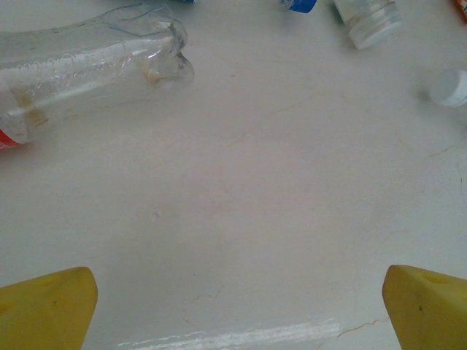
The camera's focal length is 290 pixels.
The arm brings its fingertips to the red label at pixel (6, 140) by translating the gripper 13.1 cm to the left, 2.0 cm up and 8.4 cm forward.
